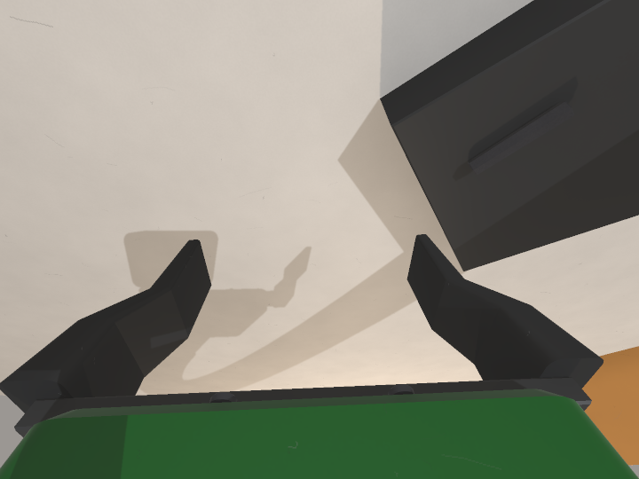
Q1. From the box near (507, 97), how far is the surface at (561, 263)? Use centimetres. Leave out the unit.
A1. 21.1

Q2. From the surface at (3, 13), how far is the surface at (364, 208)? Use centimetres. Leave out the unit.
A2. 18.5

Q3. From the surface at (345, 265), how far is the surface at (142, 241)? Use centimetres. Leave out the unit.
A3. 15.9

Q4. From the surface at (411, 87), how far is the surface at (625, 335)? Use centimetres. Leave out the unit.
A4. 50.7

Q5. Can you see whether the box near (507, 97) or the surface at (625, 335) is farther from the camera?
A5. surface at (625, 335)

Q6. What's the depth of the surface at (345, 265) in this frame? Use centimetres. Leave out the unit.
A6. 24.0

